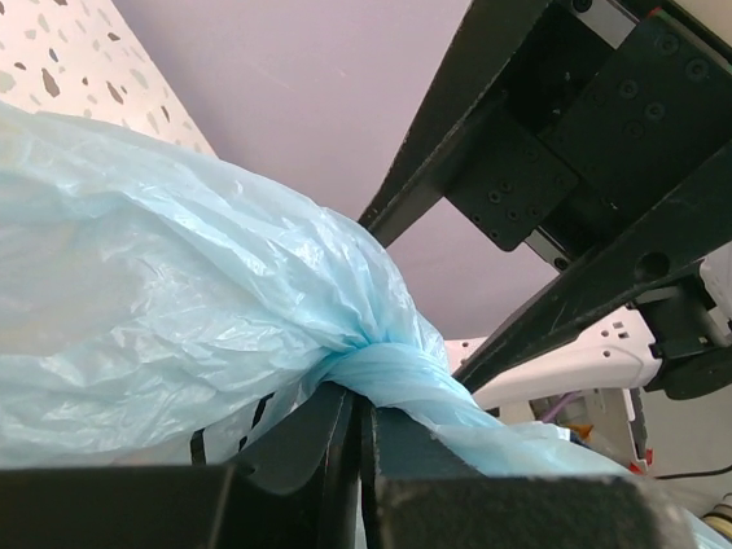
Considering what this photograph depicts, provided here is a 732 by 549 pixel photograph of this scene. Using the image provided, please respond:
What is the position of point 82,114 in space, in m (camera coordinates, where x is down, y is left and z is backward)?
(-0.122, 0.216, -0.395)

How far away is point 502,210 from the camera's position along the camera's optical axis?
0.18m

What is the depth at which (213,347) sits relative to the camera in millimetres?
109

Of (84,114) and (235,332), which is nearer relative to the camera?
(235,332)

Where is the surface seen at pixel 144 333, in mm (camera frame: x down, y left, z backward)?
(12, 46, -106)

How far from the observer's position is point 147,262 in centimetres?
11.1

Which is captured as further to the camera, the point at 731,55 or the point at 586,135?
the point at 586,135

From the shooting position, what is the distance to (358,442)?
87 mm

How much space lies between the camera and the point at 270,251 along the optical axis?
11.3 centimetres

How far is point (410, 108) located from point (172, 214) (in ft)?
1.75

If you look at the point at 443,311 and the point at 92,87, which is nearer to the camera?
the point at 92,87

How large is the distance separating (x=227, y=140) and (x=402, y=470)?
60.5cm

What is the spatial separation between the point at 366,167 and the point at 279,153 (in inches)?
4.27

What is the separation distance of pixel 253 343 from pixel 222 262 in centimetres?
1.9

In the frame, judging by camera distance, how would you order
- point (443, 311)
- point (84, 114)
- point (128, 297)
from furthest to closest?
1. point (443, 311)
2. point (84, 114)
3. point (128, 297)

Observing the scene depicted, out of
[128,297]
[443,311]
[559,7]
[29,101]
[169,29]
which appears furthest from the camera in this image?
[443,311]

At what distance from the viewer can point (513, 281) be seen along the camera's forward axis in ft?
2.41

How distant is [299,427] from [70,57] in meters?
0.43

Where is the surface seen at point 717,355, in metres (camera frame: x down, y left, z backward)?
(0.064, -0.277, -0.380)

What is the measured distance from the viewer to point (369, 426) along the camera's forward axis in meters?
0.09

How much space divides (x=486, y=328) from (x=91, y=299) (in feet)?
2.40

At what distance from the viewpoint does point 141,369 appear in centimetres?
10.5

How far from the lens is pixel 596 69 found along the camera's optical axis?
140mm
